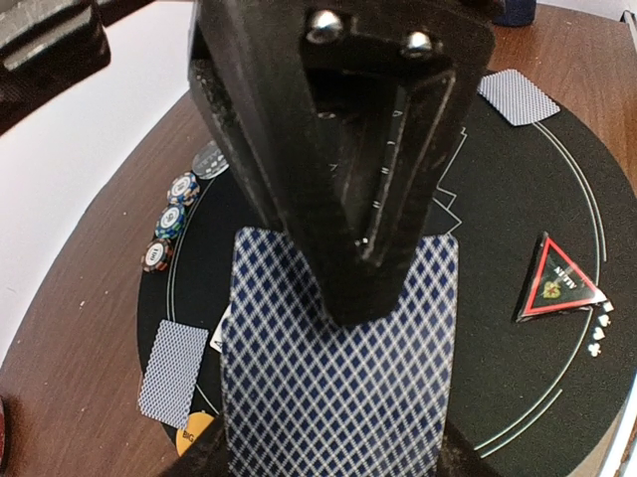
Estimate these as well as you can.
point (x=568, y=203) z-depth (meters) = 0.215
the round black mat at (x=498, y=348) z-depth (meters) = 0.189
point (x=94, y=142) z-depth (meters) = 0.463
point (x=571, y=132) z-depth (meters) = 0.243
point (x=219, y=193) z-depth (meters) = 0.348
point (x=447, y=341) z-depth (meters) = 0.069
